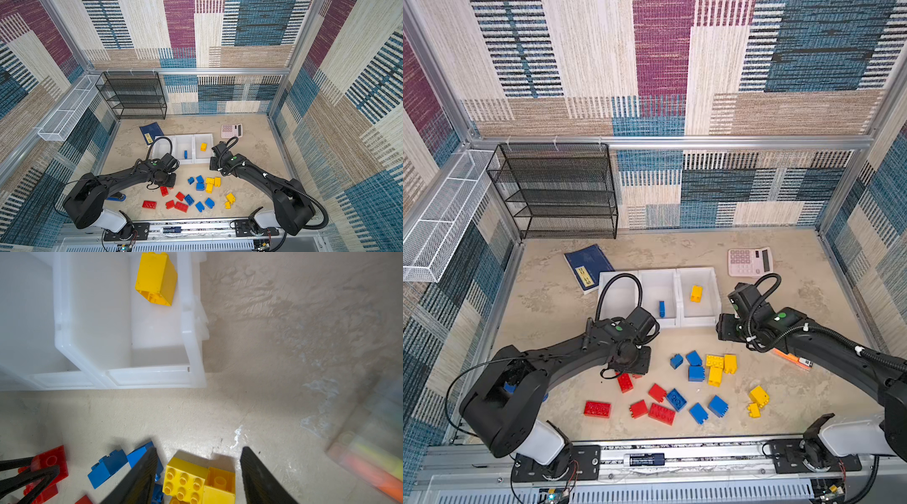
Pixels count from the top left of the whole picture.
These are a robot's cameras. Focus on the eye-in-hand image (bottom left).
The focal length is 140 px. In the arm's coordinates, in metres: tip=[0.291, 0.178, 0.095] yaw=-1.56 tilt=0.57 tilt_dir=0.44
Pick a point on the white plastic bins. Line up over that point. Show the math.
White plastic bins: pixel (150, 377)
Spot straight below the gripper: (215, 423)
Error right in the image ≈ -0.062 m
Error up in the image ≈ 0.052 m
Image right, in the arm's axes = (cos(yaw), sin(yaw)) = (cos(-1.56), sin(-1.56)) = (0.011, -1.000)
Image up, in the arm's axes = (-sin(yaw), cos(yaw)) = (1.000, 0.011)
Move = error right × image right + error up × image up = -0.062 × (0.011, -1.000) + 0.052 × (1.000, 0.011) = (0.051, 0.063) m
New position = tip + move = (0.291, 0.178) + (0.051, 0.063) = (0.342, 0.241) m
Distance to move = √(0.051² + 0.063²) = 0.081 m
Lined up to begin with (within 0.02 m)? 0.081 ≥ 0.02, so no
